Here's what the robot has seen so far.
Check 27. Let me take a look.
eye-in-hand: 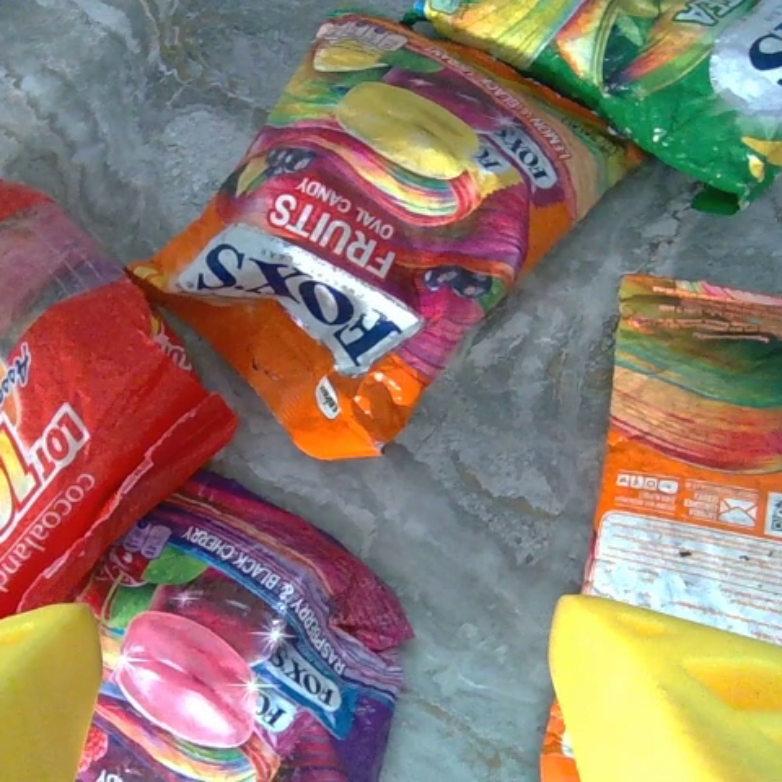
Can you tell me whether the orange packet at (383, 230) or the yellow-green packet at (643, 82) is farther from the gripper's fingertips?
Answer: the yellow-green packet
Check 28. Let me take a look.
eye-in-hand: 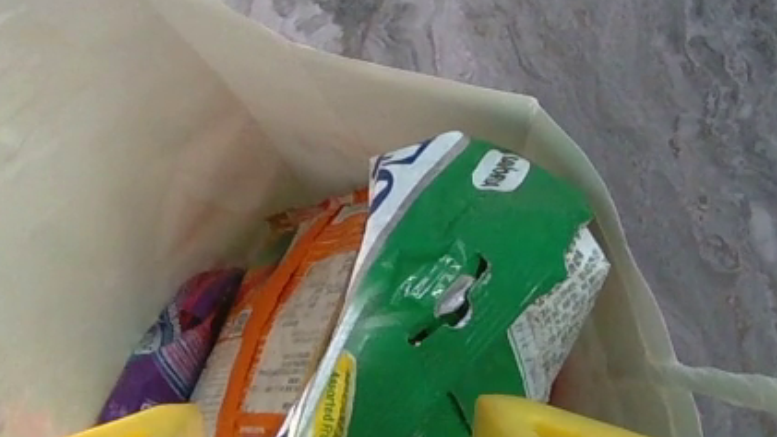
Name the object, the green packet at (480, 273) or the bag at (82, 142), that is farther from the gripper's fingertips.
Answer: the bag
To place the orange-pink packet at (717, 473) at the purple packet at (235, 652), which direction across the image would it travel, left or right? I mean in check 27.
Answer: left
